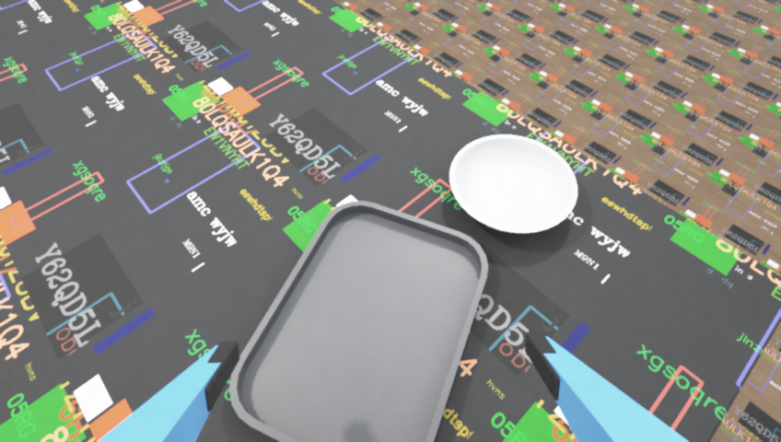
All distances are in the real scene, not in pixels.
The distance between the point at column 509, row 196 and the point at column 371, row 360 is 0.136 meters.
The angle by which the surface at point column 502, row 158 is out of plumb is 54°.
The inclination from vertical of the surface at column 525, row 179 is 89°.
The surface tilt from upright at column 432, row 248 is 90°.
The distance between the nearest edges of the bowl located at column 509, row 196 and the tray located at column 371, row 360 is 0.011 meters.
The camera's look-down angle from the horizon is 56°.
